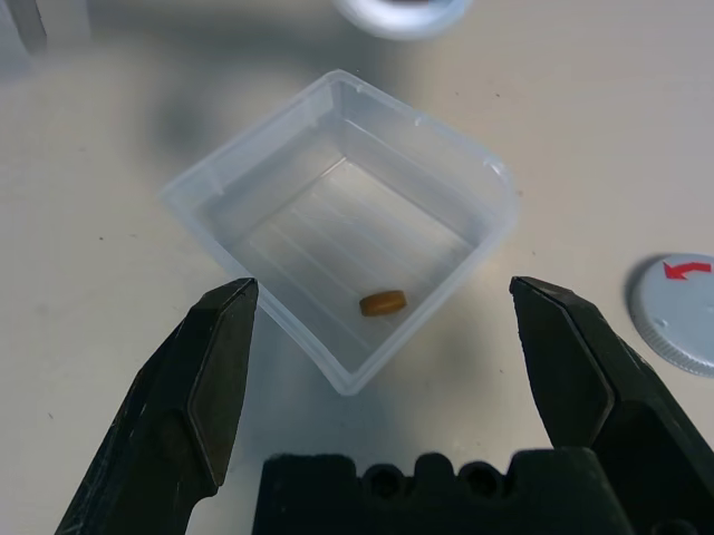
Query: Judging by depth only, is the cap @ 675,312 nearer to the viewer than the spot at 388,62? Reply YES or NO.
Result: YES.
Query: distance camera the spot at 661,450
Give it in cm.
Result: 7.1 cm.
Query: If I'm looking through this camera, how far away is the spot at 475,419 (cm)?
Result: 17.3 cm.
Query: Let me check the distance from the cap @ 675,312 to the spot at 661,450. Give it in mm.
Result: 147 mm.
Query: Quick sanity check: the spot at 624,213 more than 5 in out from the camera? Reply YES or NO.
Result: YES.
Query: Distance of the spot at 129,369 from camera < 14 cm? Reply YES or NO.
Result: NO.
